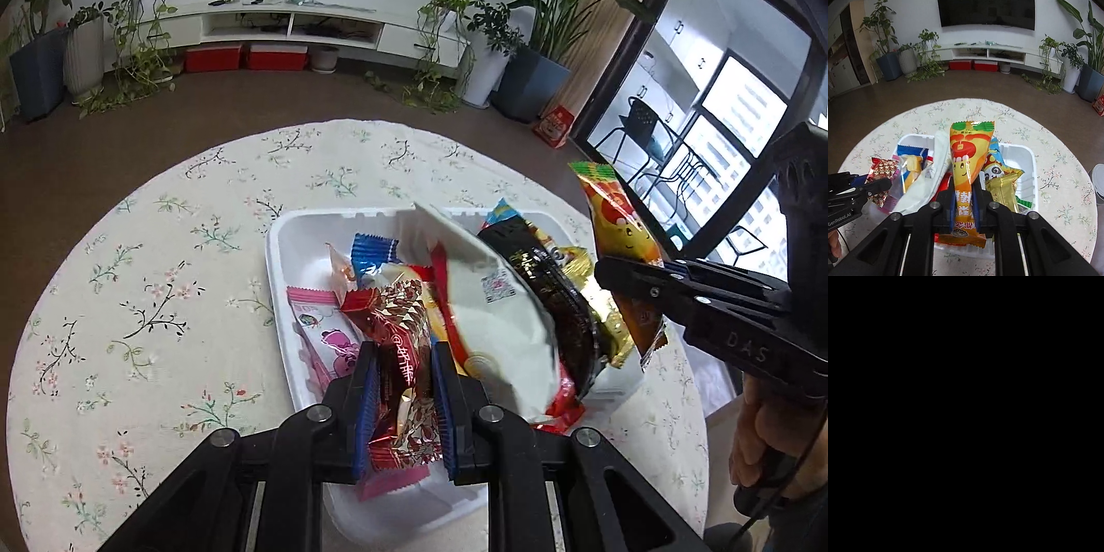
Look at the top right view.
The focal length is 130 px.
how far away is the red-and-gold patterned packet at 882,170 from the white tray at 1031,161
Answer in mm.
242
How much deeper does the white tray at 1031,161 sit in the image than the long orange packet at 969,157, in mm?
104
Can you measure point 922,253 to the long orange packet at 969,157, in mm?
78
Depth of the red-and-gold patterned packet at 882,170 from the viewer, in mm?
156
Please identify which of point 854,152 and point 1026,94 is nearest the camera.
point 854,152
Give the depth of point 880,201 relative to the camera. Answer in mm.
139
